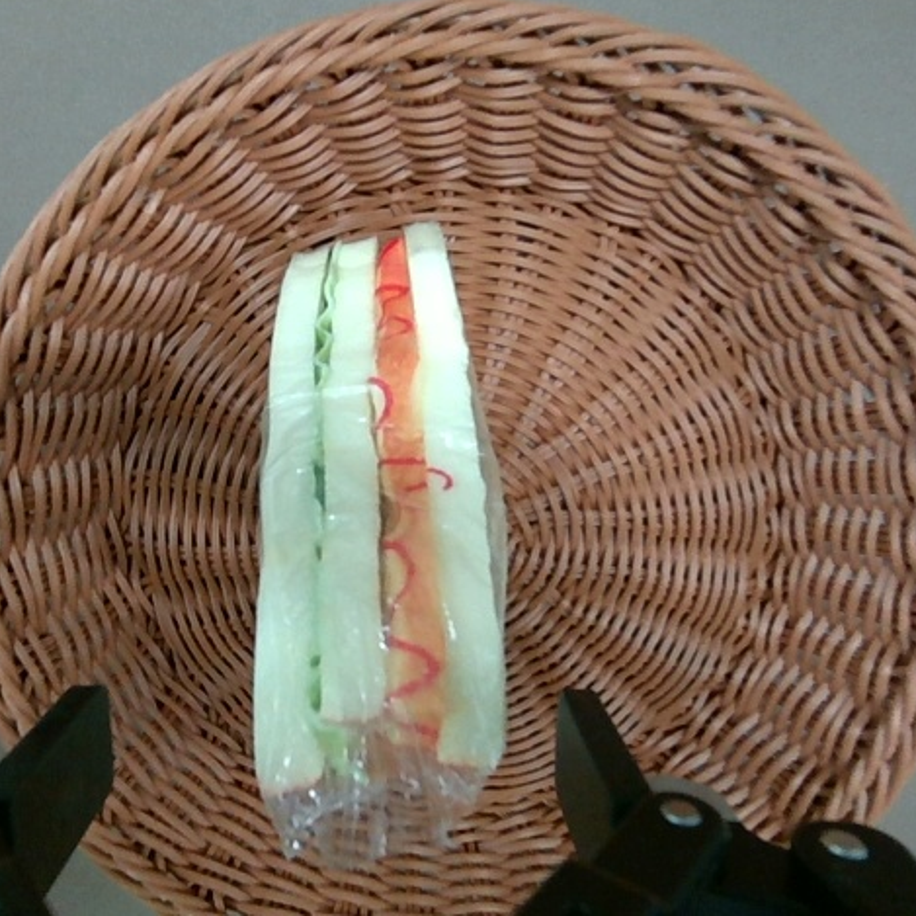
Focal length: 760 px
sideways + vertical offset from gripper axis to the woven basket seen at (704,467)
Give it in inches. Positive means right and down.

[4.4, -1.4]

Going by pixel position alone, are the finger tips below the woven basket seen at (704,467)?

yes

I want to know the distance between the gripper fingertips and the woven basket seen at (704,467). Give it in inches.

5.8

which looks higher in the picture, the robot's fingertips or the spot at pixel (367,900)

the robot's fingertips

